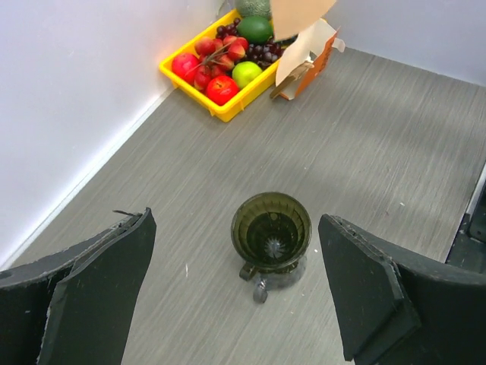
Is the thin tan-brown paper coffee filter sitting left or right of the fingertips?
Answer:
Right.
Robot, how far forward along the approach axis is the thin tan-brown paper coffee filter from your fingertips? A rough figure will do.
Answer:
0.29 m.
